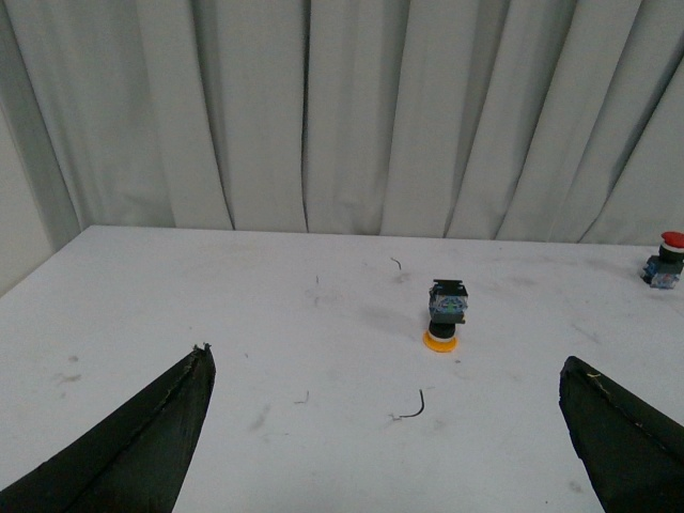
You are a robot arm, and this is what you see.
Determine whether point (x=22, y=125) is positioned farther from the camera than point (x=580, y=378). (yes/no)
Answer:
Yes
From this vantage point, how far off is point (x=257, y=260)? Answer in cm. Answer in a sentence.
Answer:
From where the picture was taken, point (x=257, y=260) is about 63.4 cm away.
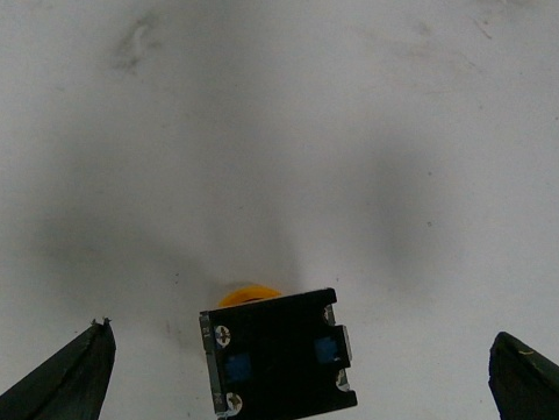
Determine whether point (x=449, y=289) is positioned farther from the camera than point (x=298, y=325). (yes/no)
Answer:
Yes
From this vantage point, how far off is point (x=530, y=263)? Answer in cm. Answer in a sentence.
Answer:
From where the picture was taken, point (x=530, y=263) is about 20.5 cm away.
